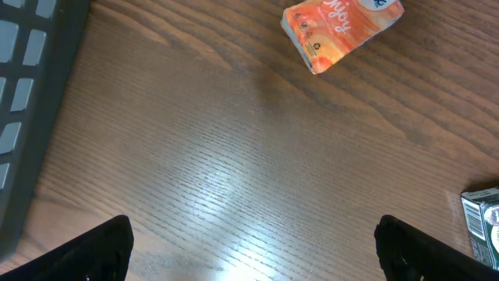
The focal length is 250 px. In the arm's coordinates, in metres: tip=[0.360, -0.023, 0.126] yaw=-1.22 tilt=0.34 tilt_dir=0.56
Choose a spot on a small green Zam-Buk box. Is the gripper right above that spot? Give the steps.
Small green Zam-Buk box: pixel (480, 201)
Where the gripper would land: (261, 160)
Gap right in the image: about 0.179 m
Gap up in the image: about -0.026 m
Image right, in the arm's axes = (cos(yaw), sin(yaw)) = (cos(-1.22), sin(-1.22)) = (0.344, -0.939)
Image up, in the arm's axes = (-sin(yaw), cos(yaw)) = (0.939, 0.344)
Move = gap right * image right + gap up * image up = 0.179 * (0.344, -0.939) + (-0.026) * (0.939, 0.344) = (0.037, -0.177) m
New position = tip + move = (0.360, -0.023) + (0.037, -0.177) = (0.397, -0.200) m
Distance to move = sqrt(0.037^2 + (-0.177)^2) = 0.181 m
Lined up (within 0.02 m)? 0.181 >= 0.02, so no
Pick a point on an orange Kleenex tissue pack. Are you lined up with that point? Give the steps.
Orange Kleenex tissue pack: pixel (328, 26)
Where the gripper would land: (261, 160)
Gap right in the image: about 0.048 m
Gap up in the image: about 0.104 m
Image right, in the arm's axes = (cos(yaw), sin(yaw)) = (cos(-1.22), sin(-1.22)) = (0.344, -0.939)
Image up, in the arm's axes = (-sin(yaw), cos(yaw)) = (0.939, 0.344)
Move = gap right * image right + gap up * image up = 0.048 * (0.344, -0.939) + 0.104 * (0.939, 0.344) = (0.114, -0.009) m
New position = tip + move = (0.360, -0.023) + (0.114, -0.009) = (0.474, -0.032) m
Distance to move = sqrt(0.114^2 + (-0.009)^2) = 0.114 m
Lined up (within 0.02 m)? 0.114 >= 0.02, so no
